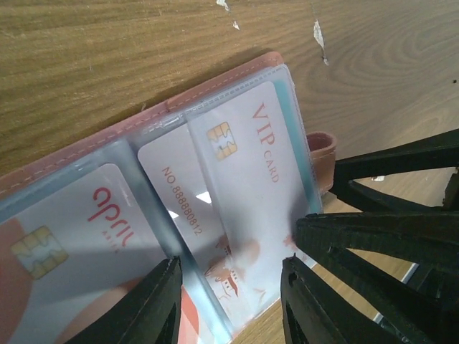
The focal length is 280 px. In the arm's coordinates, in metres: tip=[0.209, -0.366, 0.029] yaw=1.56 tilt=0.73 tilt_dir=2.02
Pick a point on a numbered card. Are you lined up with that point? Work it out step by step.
Numbered card: pixel (176, 204)
Spot straight below the gripper: (213, 265)
Offset right in the picture ≈ -0.014 m
Offset up in the picture ≈ 0.025 m
Picture right, in the arm's axes = (cos(yaw), sin(yaw)) = (cos(1.56), sin(1.56)) = (0.011, 1.000)
Picture up, in the arm's axes = (-sin(yaw), cos(yaw)) = (-1.000, 0.011)
Move = offset right * picture right + offset up * picture up = -0.014 * (0.011, 1.000) + 0.025 * (-1.000, 0.011) = (-0.025, -0.014) m
Goal = tip + move = (0.209, -0.366) + (-0.025, -0.014) = (0.184, -0.380) m
Length of the move = sqrt((-0.025)^2 + (-0.014)^2) = 0.029 m
Lined up (within 0.02 m)? 0.029 >= 0.02, so no
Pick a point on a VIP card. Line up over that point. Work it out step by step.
VIP card: pixel (251, 180)
Spot straight below the gripper: (213, 265)
Offset right in the picture ≈ 0.015 m
Offset up in the picture ≈ 0.030 m
Picture right, in the arm's axes = (cos(yaw), sin(yaw)) = (cos(1.56), sin(1.56)) = (0.011, 1.000)
Picture up, in the arm's axes = (-sin(yaw), cos(yaw)) = (-1.000, 0.011)
Move = offset right * picture right + offset up * picture up = 0.015 * (0.011, 1.000) + 0.030 * (-1.000, 0.011) = (-0.030, 0.015) m
Goal = tip + move = (0.209, -0.366) + (-0.030, 0.015) = (0.179, -0.351) m
Length of the move = sqrt((-0.030)^2 + 0.015^2) = 0.034 m
Lined up before the move (within 0.02 m)? 0.034 >= 0.02, so no
